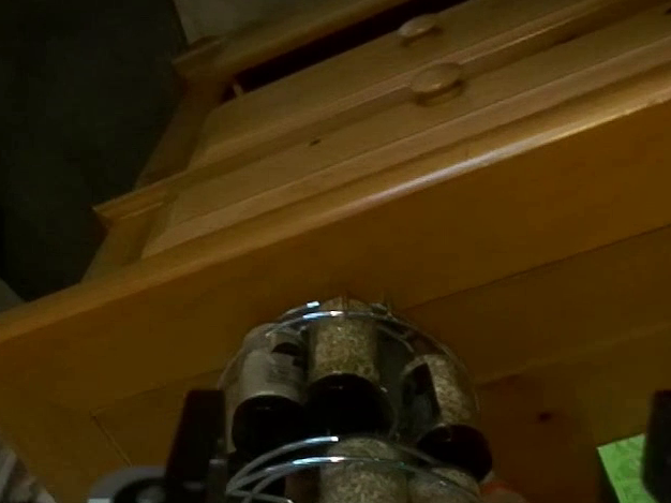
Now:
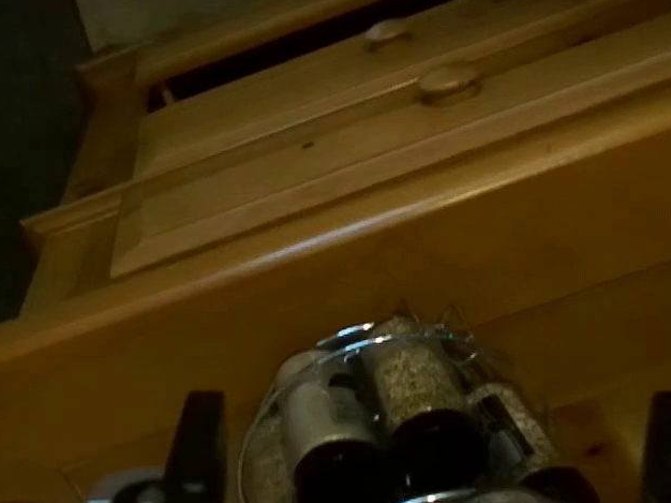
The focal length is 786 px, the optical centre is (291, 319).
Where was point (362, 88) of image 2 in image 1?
[380, 85]
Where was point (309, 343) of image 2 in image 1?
[271, 317]
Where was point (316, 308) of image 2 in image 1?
[280, 288]
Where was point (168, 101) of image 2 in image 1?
[238, 93]
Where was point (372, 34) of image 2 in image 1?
[403, 31]
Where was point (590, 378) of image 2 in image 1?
[529, 352]
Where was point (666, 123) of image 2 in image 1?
[570, 130]
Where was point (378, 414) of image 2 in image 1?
[307, 376]
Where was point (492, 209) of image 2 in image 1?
[420, 206]
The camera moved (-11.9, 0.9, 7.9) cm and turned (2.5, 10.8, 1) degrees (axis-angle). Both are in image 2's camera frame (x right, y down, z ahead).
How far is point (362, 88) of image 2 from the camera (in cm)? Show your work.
Match in image 1: (380, 85)
Lens distortion: small
Corrected for the turn = (380, 85) rotated by (-2.5, -10.8, -1) degrees = (227, 122)
Shift in x = 227 - 362 = -135 px
Pixels from centre = 227 - 291 = -64 px
Depth = (focal length × move right - pixels from centre × move ahead) / shift = (786 × (-11.9) - (-64) × 7.9) / (-135) = (-9353.4 - (-505.6)) / (-135) = -8847.8 / (-135) = 65.5 cm
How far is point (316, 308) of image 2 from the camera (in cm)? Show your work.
Match in image 1: (280, 288)
Lens distortion: small
Corrected for the turn = (280, 288) rotated by (-2.5, -10.8, -1) degrees = (129, 324)
Shift in x = 129 - 316 = -187 px
Pixels from centre = 129 - 291 = -162 px
Depth = (focal length × move right - pixels from centre × move ahead) / shift = (786 × (-11.9) - (-162) × 7.9) / (-187) = (-9353.4 - (-1279.8)) / (-187) = -8073.6 / (-187) = 43.2 cm
